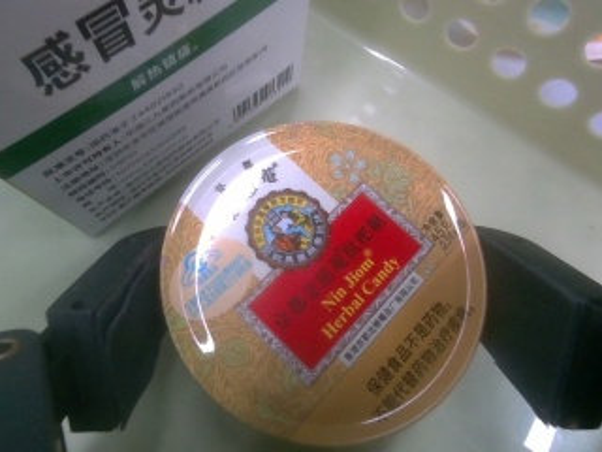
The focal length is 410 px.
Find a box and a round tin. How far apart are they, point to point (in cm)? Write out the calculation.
Box: pixel (83, 91), depth ≈ 6.8 cm
Round tin: pixel (324, 281), depth ≈ 7.4 cm
Difference across the image ≈ 5.2 cm
Depth difference = 7.4 - 6.8 = 0.6 cm
Distance = √(difference across the image² + depth difference²) = √(5.2² + 0.6²) = 5.2 cm
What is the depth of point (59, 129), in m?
0.071
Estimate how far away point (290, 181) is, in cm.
7.8
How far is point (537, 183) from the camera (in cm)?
12.4
